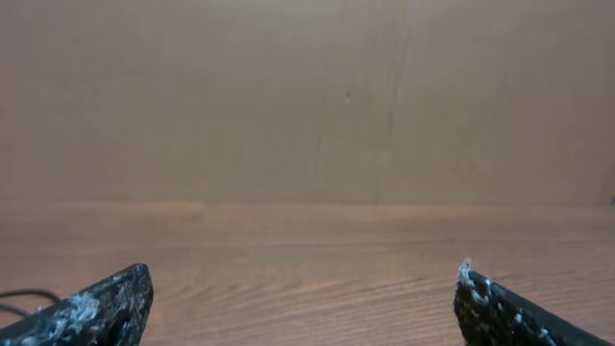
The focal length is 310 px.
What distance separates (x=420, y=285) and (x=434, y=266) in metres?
0.06

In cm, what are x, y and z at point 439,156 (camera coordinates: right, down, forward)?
(29.4, -3.8, 69.7)

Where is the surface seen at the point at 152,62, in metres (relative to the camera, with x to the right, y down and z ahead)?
(-0.270, -0.192, 0.538)

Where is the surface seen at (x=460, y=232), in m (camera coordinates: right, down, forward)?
(0.298, 0.115, 0.608)

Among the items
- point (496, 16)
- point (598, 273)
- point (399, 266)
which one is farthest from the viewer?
point (496, 16)

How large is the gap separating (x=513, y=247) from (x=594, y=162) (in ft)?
1.44

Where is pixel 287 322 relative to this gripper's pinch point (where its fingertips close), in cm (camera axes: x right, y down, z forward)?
(-2.2, 13.6, 25.9)

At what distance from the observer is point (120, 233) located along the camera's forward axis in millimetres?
494

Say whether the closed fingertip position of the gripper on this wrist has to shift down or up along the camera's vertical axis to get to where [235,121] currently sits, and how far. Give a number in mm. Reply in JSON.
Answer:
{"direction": "up", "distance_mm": 132}

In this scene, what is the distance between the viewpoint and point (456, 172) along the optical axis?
28.29 inches

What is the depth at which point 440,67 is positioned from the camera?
63.2 cm

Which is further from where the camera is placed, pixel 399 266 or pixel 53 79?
pixel 53 79

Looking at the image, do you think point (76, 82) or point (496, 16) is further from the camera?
point (496, 16)

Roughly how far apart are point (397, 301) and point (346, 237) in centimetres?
16.0

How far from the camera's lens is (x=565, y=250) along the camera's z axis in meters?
0.58

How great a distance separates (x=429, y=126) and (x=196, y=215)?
1.661ft

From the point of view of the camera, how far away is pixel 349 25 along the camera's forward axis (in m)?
0.57

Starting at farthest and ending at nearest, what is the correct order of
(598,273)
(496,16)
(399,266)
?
(496,16) > (598,273) > (399,266)

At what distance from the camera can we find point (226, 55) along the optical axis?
55.5 cm

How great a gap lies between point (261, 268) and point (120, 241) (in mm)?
224

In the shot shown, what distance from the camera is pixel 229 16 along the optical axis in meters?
0.54

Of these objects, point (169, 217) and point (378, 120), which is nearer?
point (169, 217)

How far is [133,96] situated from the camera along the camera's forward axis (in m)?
0.55

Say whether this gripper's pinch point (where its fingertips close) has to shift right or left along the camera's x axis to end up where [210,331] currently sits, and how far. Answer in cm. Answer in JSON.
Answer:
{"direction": "left", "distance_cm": 10.4}

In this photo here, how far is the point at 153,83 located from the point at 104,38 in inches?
3.86

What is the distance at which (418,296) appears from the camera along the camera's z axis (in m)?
0.42

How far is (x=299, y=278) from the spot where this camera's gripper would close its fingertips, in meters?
0.35
